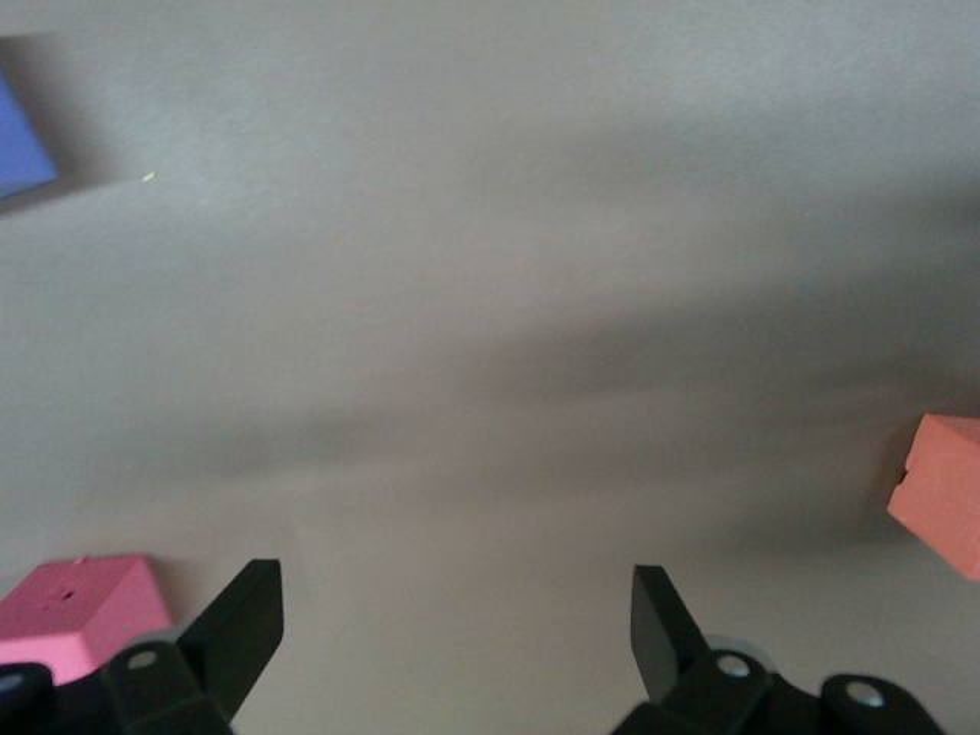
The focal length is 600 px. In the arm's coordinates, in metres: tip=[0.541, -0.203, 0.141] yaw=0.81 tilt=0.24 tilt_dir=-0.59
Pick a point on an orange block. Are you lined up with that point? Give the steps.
Orange block: pixel (937, 496)
Where the gripper would land: (462, 403)
Error right in the image ≈ 0.243 m
Error up in the image ≈ -0.049 m
Image right, in the arm's axes = (cos(yaw), sin(yaw)) = (cos(0.81), sin(0.81)) = (0.689, 0.724)
Image up, in the arm's axes = (-sin(yaw), cos(yaw)) = (-0.724, 0.689)
Move = error right × image right + error up × image up = 0.243 × (0.689, 0.724) + (-0.049) × (-0.724, 0.689) = (0.203, 0.142) m
Target = tip + move = (0.541, -0.203) + (0.203, 0.142) = (0.744, -0.061) m
Distance to move = √(0.203² + 0.142²) = 0.248 m
Lined up (within 0.02 m)? 0.248 ≥ 0.02, so no
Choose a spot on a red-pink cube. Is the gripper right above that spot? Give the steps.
Red-pink cube: pixel (77, 611)
Where the gripper would land: (462, 403)
Error right in the image ≈ -0.195 m
Error up in the image ≈ -0.091 m
Image right, in the arm's axes = (cos(yaw), sin(yaw)) = (cos(0.81), sin(0.81)) = (0.689, 0.724)
Image up, in the arm's axes = (-sin(yaw), cos(yaw)) = (-0.724, 0.689)
Move = error right × image right + error up × image up = -0.195 × (0.689, 0.724) + (-0.091) × (-0.724, 0.689) = (-0.068, -0.204) m
Target = tip + move = (0.541, -0.203) + (-0.068, -0.204) = (0.473, -0.407) m
Distance to move = √((-0.068)² + (-0.204)²) = 0.215 m
Lined up (within 0.02 m)? 0.215 ≥ 0.02, so no
